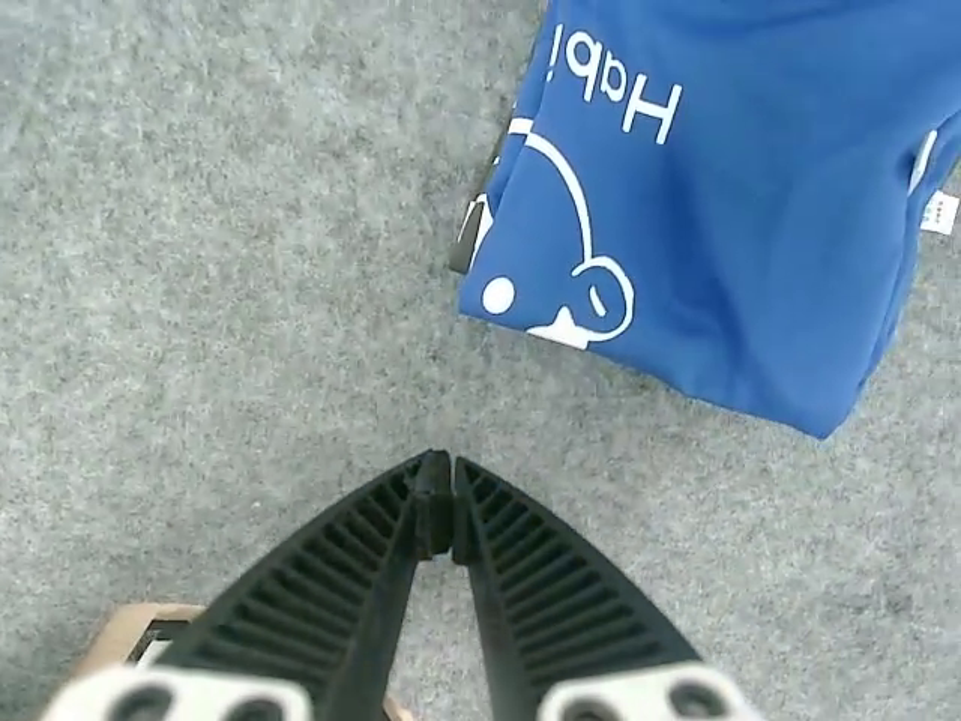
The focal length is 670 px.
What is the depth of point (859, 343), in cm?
22.3
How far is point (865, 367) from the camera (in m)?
0.226
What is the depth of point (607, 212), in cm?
22.5
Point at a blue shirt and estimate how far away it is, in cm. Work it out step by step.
Pixel: (723, 196)
Endpoints: (519, 88), (919, 232)
Apparent span = sqrt((919 - 519)**2 + (232 - 88)**2) = 425 px
Actual span ~ 13.9 cm
Distance from the camera = focal length * actual span / apparent span = 670 * 13.9 / 425 = 21.9 cm
